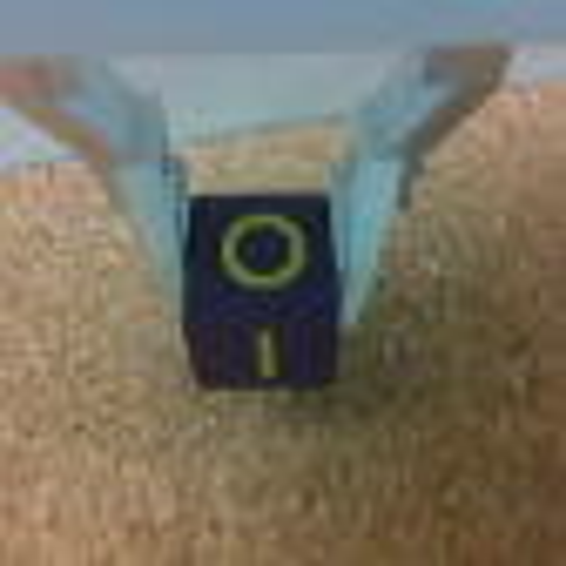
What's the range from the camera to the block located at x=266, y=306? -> Around 166 mm.
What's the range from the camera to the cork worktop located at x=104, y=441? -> Around 211 mm.
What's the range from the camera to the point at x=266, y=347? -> Around 177 mm.
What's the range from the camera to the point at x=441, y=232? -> Around 234 mm.
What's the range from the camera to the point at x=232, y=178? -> Around 262 mm.
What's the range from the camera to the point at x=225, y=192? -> Around 258 mm.
